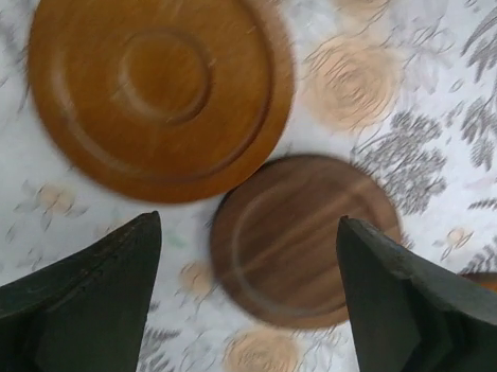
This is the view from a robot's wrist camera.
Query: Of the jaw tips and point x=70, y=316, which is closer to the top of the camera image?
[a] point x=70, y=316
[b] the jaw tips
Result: [b]
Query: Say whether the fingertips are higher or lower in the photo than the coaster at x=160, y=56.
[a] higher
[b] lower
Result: [b]
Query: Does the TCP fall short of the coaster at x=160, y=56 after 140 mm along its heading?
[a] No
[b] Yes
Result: [a]
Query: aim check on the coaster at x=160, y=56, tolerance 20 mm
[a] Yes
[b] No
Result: [b]
